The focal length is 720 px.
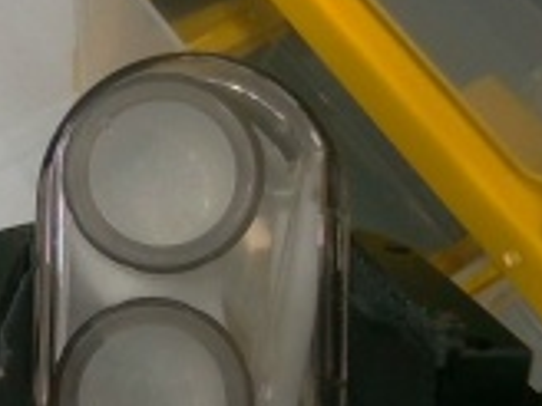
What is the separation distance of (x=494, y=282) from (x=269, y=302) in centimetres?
7.7

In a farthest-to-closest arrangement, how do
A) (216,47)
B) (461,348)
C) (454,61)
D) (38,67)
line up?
(216,47)
(38,67)
(454,61)
(461,348)

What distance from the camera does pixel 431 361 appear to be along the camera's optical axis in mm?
75

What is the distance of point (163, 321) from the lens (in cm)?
7.9

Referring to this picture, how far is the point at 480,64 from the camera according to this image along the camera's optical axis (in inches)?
5.45

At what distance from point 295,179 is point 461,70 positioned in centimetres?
6.8

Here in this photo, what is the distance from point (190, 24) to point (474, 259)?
13.4cm

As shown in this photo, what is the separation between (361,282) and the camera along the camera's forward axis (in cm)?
9.3

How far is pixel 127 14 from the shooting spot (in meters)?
0.176

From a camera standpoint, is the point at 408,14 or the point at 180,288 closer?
the point at 180,288

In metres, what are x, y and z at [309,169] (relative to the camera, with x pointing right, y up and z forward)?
(0.004, 0.004, 0.083)

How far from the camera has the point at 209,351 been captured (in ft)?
0.259

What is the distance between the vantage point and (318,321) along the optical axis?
3.30 inches

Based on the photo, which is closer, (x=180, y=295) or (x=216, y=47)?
(x=180, y=295)

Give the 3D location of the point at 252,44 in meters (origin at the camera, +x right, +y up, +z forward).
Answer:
(-0.007, 0.055, 0.256)

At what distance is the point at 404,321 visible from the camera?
0.082 metres

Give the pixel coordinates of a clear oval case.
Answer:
[180, 298]
